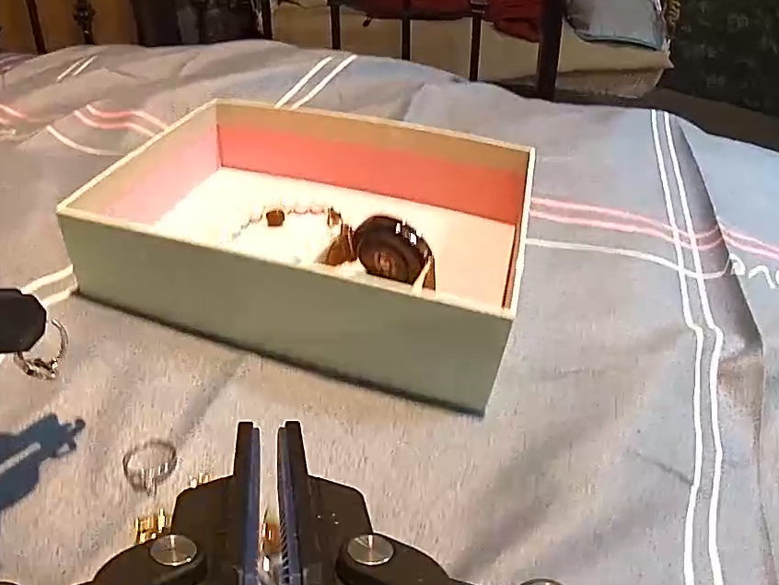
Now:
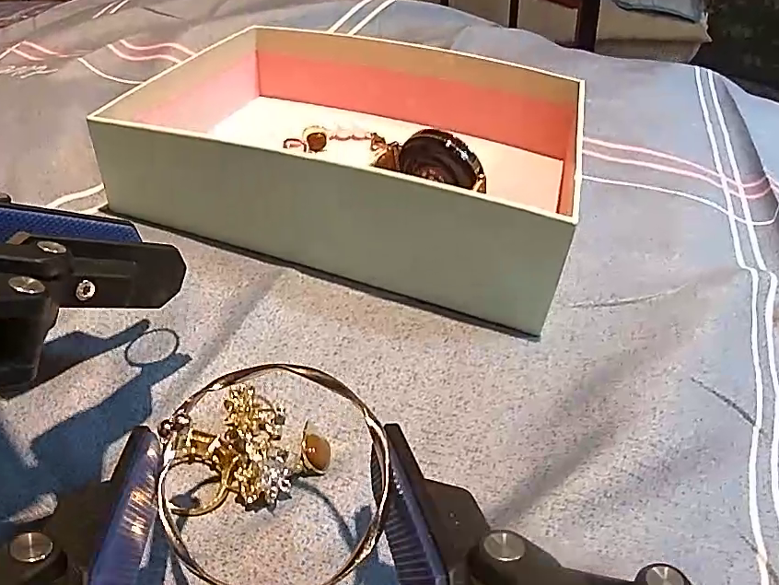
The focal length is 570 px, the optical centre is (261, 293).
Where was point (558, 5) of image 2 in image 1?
[520, 40]
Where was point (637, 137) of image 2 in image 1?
[589, 195]
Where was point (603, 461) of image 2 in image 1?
[535, 535]
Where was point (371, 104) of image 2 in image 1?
[329, 174]
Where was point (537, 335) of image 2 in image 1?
[481, 412]
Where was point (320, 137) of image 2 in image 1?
[279, 213]
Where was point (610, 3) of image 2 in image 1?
[572, 34]
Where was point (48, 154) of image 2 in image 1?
[19, 231]
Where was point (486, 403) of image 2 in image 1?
[430, 482]
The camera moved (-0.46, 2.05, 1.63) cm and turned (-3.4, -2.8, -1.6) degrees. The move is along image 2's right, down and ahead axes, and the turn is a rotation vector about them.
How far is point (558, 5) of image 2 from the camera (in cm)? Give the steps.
Match in image 1: (520, 40)
Lens distortion: too large to triangulate
Depth ~ 105.5 cm
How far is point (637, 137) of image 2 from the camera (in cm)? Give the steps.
Match in image 1: (589, 195)
Lens distortion: too large to triangulate
Depth ~ 28.3 cm
